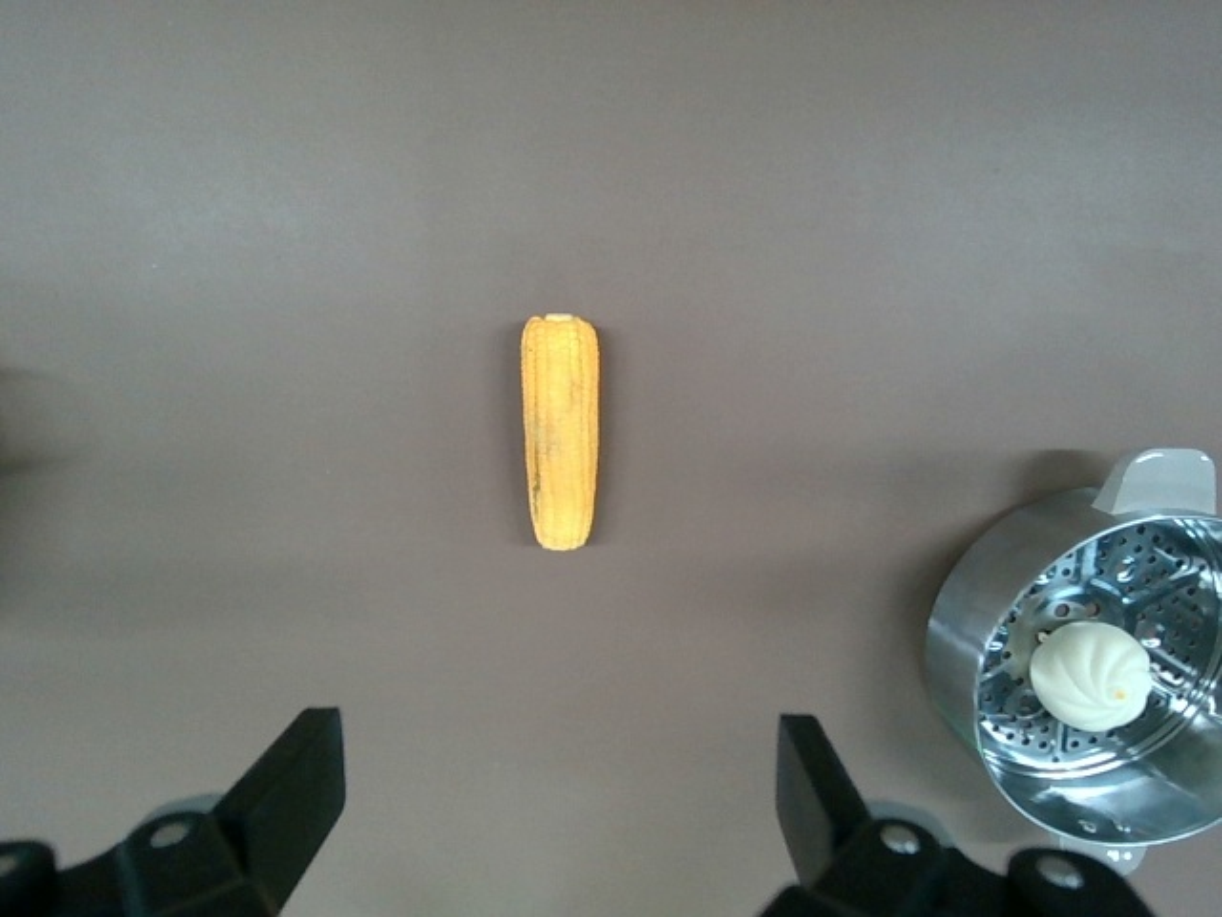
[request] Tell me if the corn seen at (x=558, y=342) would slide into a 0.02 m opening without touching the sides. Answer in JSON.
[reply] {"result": false}
